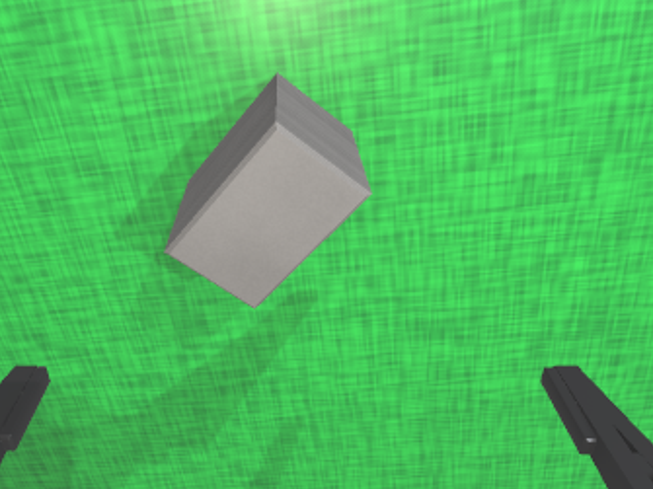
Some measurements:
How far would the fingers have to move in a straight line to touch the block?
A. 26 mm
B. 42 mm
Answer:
B
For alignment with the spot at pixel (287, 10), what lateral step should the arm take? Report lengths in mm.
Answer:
1 mm left.
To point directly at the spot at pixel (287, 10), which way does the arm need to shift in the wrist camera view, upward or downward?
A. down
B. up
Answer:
B
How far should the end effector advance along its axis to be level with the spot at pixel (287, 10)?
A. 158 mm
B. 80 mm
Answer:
B
